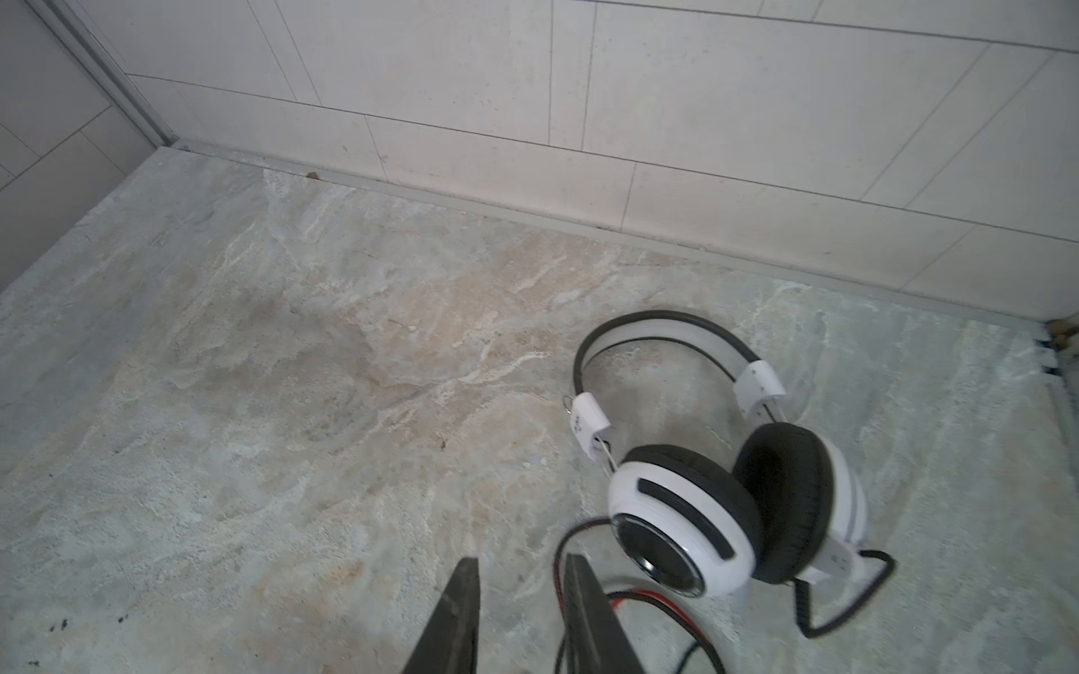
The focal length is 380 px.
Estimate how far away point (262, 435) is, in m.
0.36
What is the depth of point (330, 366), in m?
0.39
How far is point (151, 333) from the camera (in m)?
0.42
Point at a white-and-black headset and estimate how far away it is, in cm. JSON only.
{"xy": [710, 527], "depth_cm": 22.1}
